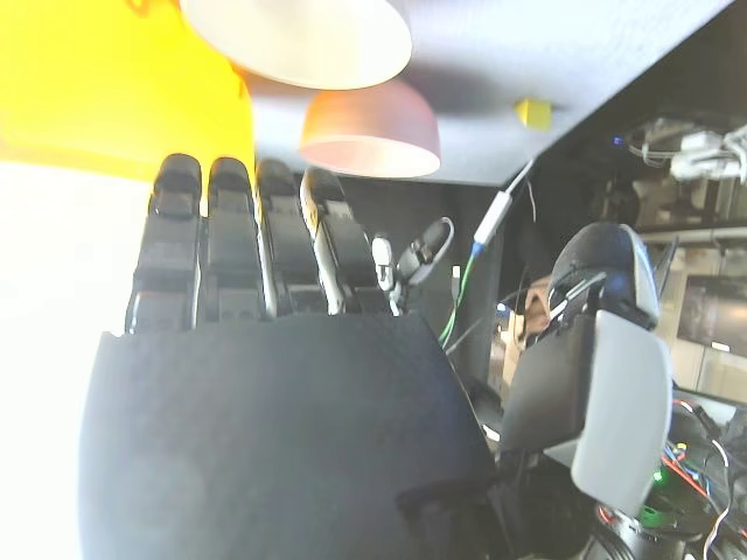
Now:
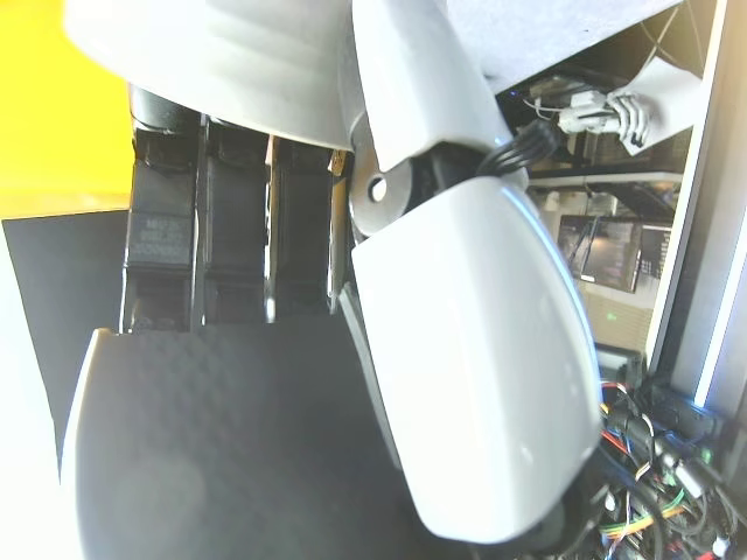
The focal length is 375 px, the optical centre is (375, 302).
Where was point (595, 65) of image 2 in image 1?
[704, 106]
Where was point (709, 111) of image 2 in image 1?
out of view
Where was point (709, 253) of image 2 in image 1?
out of view
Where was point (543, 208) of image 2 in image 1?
[665, 267]
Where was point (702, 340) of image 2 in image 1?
out of view
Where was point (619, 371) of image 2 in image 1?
[726, 425]
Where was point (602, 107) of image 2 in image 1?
[719, 149]
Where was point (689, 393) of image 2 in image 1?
out of view
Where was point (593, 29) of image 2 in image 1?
[649, 47]
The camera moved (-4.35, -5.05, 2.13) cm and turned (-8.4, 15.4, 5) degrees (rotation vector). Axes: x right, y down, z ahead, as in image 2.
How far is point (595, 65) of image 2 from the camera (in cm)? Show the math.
Same point in image 1: (704, 106)
Lens distortion: too large to triangulate
Depth by eye ≈ 73.0 cm
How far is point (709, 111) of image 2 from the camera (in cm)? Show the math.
Same point in image 1: out of view, so can't triangulate
Depth by eye ≈ 35.3 cm
